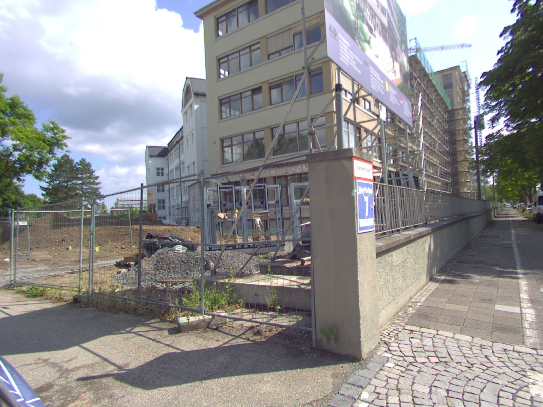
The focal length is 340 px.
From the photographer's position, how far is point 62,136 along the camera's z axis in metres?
24.7

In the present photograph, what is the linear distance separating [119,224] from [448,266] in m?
23.9

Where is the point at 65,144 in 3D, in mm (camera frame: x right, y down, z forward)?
(-15122, -4238, 24945)

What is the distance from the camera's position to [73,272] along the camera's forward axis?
38.8 feet

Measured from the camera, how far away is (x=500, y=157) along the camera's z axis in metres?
22.7

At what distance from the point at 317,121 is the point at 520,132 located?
21.6m

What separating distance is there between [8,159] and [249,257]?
70.7ft

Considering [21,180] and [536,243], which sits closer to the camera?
[536,243]

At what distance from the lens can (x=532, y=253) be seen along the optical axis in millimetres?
9627

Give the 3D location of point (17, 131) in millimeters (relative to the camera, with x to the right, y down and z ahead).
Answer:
(-16122, -4475, 21585)

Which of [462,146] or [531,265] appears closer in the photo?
[531,265]

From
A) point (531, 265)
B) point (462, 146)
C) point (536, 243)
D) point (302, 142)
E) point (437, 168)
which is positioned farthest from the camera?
point (462, 146)

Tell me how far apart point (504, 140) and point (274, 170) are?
16096 millimetres

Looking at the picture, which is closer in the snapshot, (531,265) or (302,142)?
(531,265)

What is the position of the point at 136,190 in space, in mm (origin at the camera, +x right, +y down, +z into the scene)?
(-2271, -218, 5716)

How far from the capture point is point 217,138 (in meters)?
32.1

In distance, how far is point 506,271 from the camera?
7083mm

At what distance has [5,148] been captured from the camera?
25.8 metres

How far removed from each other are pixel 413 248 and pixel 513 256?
600cm

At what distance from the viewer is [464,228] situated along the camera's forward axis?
1112cm

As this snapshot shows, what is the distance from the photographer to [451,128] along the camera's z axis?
222 ft

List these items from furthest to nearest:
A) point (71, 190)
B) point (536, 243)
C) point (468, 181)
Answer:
point (71, 190)
point (468, 181)
point (536, 243)

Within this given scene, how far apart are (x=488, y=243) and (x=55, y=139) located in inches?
1055
